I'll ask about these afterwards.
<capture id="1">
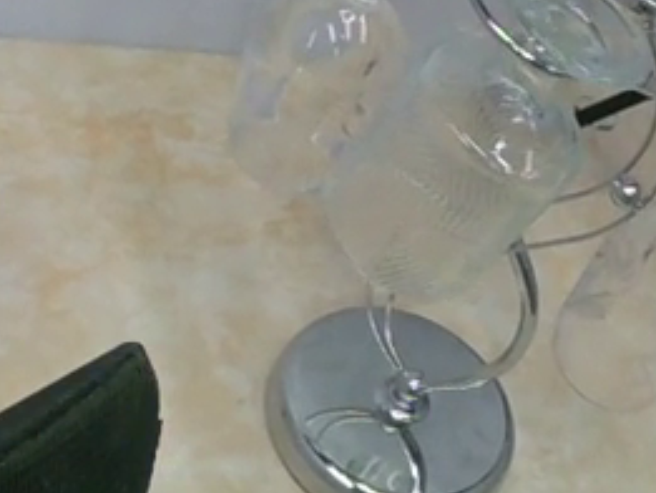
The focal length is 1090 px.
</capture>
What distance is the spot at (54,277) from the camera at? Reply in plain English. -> From the viewpoint of this photo, the spot at (54,277) is 64.1 centimetres away.
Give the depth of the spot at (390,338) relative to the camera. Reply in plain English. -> The z-distance from the camera to the spot at (390,338) is 64.4 centimetres.
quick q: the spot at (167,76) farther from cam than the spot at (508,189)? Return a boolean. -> True
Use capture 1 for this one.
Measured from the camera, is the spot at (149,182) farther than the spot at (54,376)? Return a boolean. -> True
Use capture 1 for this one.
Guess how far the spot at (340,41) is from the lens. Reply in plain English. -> The camera's distance to the spot at (340,41) comes out to 43.9 centimetres.
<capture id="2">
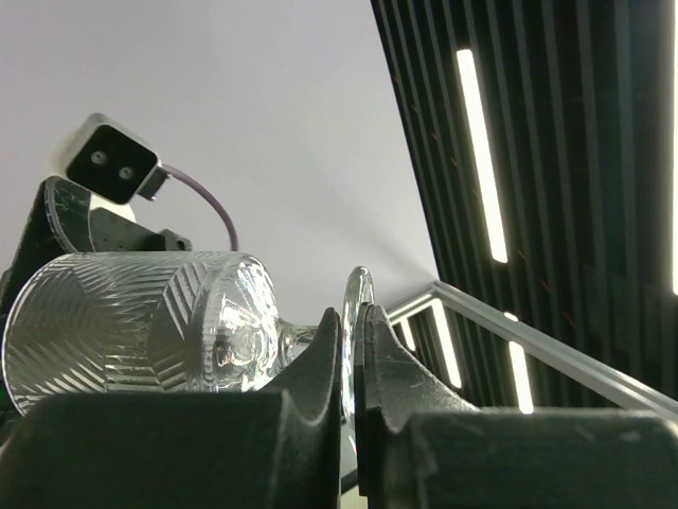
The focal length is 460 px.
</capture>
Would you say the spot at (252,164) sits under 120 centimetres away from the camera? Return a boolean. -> True
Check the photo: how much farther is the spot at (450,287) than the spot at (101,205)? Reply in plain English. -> With the spot at (101,205) set to zero depth, the spot at (450,287) sits at 67.9 centimetres.
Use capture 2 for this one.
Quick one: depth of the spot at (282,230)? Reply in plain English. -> The depth of the spot at (282,230) is 84.5 centimetres.
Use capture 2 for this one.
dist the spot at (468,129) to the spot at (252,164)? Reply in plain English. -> Measured point to point, the spot at (468,129) and the spot at (252,164) are 187.1 centimetres apart.
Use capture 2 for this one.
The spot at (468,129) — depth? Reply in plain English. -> Along the camera's viewing axis, the spot at (468,129) is 239.2 centimetres out.
